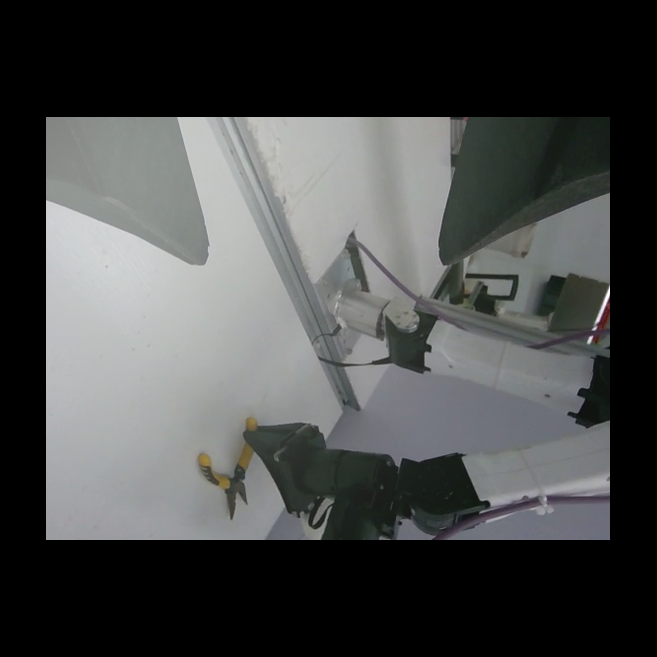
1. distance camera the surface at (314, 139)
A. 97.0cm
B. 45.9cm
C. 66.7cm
B. 45.9cm
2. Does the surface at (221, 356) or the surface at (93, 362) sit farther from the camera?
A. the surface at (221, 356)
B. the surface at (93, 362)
A. the surface at (221, 356)
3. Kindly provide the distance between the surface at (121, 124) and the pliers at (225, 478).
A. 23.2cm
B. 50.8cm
B. 50.8cm
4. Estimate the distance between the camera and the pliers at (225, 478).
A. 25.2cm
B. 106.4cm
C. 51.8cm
C. 51.8cm
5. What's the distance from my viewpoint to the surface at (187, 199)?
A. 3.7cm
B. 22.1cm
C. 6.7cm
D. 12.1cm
D. 12.1cm
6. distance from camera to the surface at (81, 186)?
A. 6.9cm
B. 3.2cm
A. 6.9cm
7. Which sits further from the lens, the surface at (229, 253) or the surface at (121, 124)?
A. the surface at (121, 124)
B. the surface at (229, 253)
B. the surface at (229, 253)
